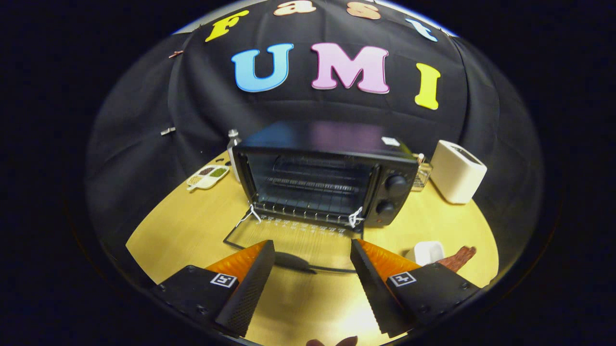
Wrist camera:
What is the distance between the camera and pixel x=285, y=144?

It's 10.3 in away.

Between the wooden table seen at x=192, y=230 and the small white dish seen at x=428, y=251, which is further from where the shot was taken?

The farther one is the wooden table.

How far into the scene is pixel x=335, y=233, counting from the camera?

Maybe 12.0 in.

Tell which is farther away: the black toaster oven seen at x=327, y=175 or pixel x=250, y=176.

It's the black toaster oven seen at x=327, y=175.

Let me know the depth of pixel x=431, y=130.

Around 24.2 in.

Find the distance between pixel x=187, y=237 and the camera.

The depth is 11.0 in.

What's the camera's distance to pixel x=295, y=215?

Around 12.4 in.

Report the depth value at pixel x=209, y=96.

The camera is 22.9 in from pixel x=209, y=96.

